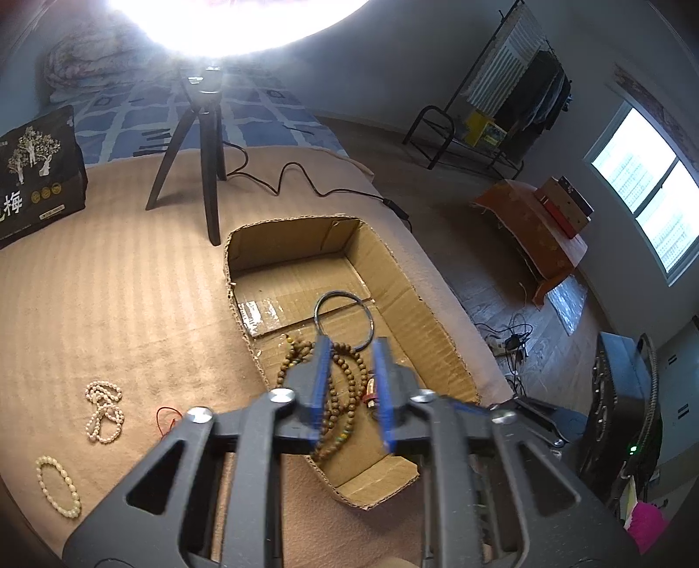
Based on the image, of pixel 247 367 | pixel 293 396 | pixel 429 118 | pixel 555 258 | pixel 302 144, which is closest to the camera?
pixel 293 396

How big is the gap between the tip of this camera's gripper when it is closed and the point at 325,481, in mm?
101

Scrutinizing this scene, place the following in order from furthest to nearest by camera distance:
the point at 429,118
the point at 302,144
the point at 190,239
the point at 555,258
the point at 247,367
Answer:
the point at 429,118, the point at 555,258, the point at 302,144, the point at 190,239, the point at 247,367

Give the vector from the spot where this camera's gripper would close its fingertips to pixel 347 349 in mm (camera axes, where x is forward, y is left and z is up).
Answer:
(133, 2, -39)

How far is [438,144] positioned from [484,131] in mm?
477

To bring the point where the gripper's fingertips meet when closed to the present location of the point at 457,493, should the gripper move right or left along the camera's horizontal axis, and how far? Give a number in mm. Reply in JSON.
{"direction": "right", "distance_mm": 23}

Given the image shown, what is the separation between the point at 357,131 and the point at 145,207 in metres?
1.594

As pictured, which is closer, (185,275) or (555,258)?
(185,275)

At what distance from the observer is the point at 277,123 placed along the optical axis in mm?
567

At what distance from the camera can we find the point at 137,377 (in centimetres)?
17.0

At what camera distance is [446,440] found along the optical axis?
5.6cm

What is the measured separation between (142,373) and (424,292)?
1.197 ft

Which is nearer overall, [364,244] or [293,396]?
[293,396]

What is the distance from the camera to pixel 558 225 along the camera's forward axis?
52.13 inches

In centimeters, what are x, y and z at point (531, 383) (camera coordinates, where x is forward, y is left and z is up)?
(82.7, -72.0, -43.0)

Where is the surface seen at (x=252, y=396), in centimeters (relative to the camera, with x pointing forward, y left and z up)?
(21.0, 8.6, -10.6)

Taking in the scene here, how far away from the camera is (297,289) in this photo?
29.0 cm

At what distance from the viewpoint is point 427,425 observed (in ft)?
0.222

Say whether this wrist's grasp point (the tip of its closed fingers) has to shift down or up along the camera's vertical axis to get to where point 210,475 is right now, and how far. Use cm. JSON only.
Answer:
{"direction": "down", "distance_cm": 1.7}

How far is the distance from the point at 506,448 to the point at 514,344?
3.116 feet

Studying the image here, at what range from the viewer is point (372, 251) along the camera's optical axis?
12.41 inches

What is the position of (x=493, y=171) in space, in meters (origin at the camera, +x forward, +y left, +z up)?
(2.519, -1.582, 1.158)

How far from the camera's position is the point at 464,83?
4.189ft

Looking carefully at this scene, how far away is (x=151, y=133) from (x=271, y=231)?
0.435 meters

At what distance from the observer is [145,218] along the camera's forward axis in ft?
0.876

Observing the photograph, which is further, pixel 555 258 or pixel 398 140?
pixel 398 140

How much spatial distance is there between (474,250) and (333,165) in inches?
38.02
